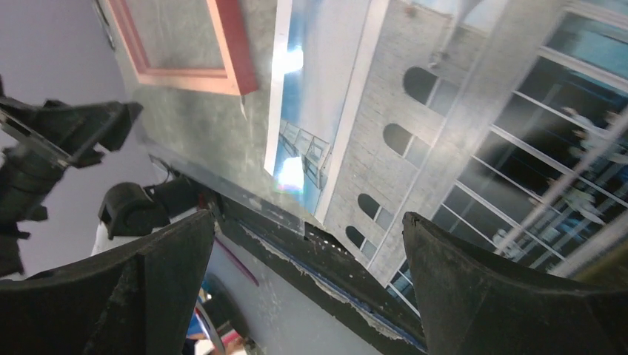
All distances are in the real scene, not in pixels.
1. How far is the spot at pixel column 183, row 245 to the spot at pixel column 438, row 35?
It's about 0.142 m.
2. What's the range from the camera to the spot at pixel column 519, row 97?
0.133 m or so.
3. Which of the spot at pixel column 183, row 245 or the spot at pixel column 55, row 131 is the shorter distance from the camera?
That's the spot at pixel column 183, row 245.
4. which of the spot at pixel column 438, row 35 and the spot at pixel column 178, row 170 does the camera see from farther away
The spot at pixel column 178, row 170, it's more distant.
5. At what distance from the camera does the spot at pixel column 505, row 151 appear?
Approximately 0.145 m.
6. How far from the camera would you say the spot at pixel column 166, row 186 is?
Its depth is about 0.540 m.
